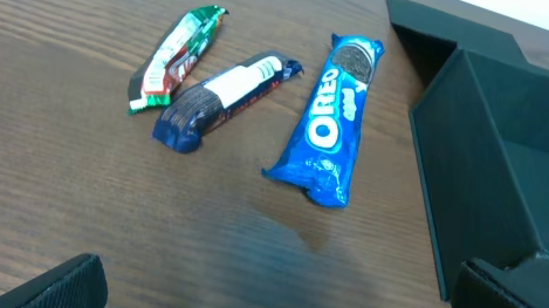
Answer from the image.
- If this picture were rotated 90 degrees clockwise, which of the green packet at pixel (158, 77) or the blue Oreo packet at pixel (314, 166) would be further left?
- the blue Oreo packet
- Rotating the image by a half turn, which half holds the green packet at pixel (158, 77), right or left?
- right
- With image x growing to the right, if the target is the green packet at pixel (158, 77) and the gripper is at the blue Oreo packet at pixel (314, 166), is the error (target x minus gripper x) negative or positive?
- negative
